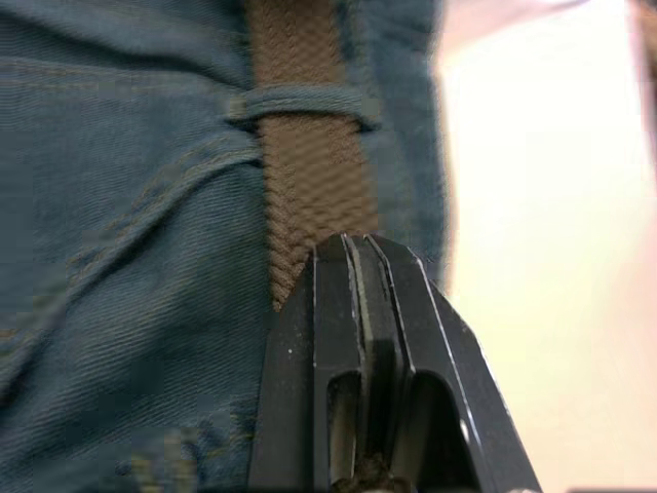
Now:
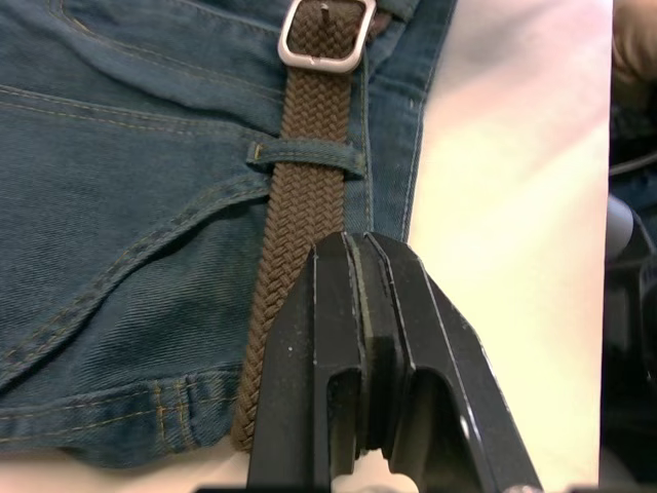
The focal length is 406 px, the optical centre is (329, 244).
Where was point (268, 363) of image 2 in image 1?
on the gripper
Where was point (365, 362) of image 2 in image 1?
on the gripper
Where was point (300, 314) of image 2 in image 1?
on the gripper
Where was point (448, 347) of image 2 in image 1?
on the gripper
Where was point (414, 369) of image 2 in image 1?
on the gripper
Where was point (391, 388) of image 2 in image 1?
on the gripper
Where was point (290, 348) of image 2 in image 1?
on the gripper
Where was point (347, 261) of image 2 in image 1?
on the gripper
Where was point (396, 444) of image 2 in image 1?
on the gripper
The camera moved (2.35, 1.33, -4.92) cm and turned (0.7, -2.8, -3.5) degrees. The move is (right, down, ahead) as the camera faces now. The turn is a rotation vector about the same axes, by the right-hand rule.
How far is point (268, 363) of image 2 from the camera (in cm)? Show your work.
In image 1: it moves with the camera, so can't triangulate
Estimated depth ≈ 5.9 cm
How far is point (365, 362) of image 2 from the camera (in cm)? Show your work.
In image 1: it moves with the camera, so can't triangulate
Estimated depth ≈ 6.0 cm
